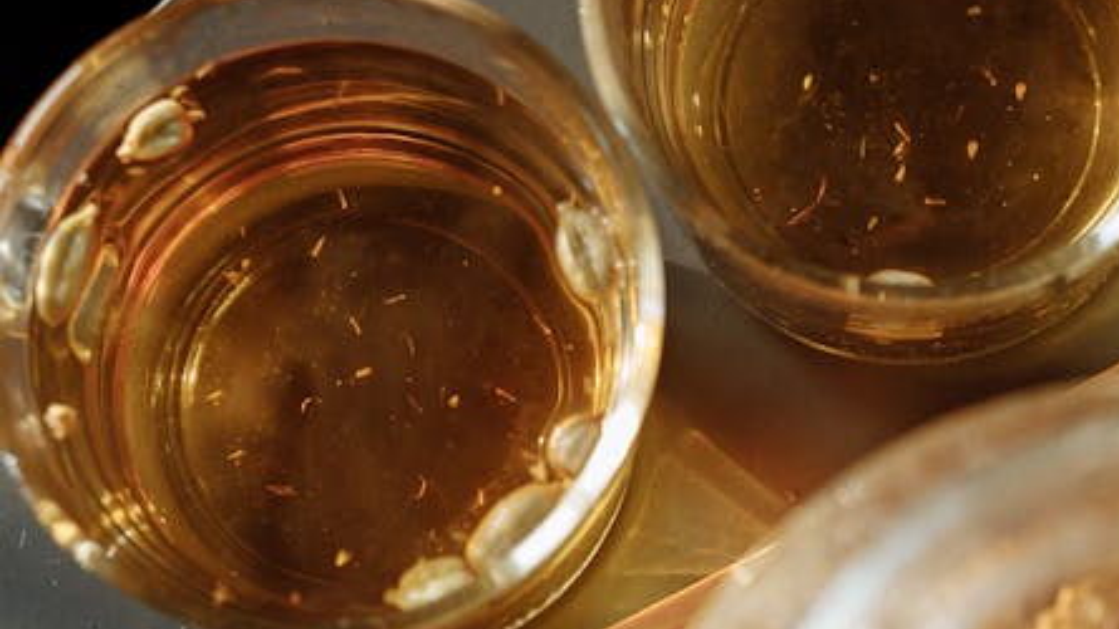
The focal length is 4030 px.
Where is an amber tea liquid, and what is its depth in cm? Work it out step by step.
Position in the image: (320, 335)
Edge pixels: (66, 534), (546, 139)
Size in pixels = √((546 - 66)² + (534 - 139)²) = 622 px
True size ≈ 7.5 cm
Distance = focal length × true size / size in pixels = 4030 × 7.5 / 622 = 48.6 cm
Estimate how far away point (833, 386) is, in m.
0.501
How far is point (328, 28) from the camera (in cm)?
48.0
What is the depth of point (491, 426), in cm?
48.3
